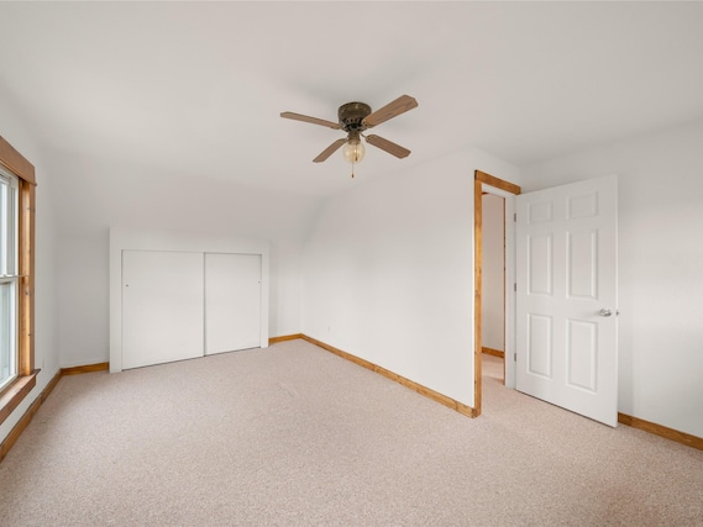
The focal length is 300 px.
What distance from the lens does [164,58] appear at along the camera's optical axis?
1479mm

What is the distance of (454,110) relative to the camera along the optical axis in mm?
2055

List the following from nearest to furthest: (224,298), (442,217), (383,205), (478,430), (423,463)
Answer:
(423,463) → (478,430) → (442,217) → (383,205) → (224,298)

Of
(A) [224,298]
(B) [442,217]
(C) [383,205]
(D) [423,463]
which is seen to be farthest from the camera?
(A) [224,298]

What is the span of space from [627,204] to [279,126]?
114 inches

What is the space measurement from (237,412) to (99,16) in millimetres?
2714

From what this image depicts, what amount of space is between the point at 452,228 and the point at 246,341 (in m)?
3.44

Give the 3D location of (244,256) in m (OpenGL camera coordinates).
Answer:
(-1.68, 0.11, -4.52)

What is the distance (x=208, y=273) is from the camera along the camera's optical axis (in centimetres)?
419

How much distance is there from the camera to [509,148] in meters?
2.73

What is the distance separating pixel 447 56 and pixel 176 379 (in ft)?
12.6

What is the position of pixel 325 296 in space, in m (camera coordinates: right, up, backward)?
(-0.43, -0.52, -4.63)

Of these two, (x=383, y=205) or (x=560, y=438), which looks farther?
(x=383, y=205)

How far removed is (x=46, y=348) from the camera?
9.09 ft

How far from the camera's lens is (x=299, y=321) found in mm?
5267

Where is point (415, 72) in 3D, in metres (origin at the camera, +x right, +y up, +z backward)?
(0.34, 1.03, -1.63)

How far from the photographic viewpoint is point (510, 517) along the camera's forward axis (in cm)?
157

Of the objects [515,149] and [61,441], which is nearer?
[61,441]

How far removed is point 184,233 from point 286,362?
2232 mm

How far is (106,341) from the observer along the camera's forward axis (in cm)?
356

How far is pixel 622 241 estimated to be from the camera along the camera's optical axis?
2.62 meters

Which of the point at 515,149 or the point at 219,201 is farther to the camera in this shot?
the point at 219,201

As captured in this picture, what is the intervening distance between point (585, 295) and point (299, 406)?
2677mm
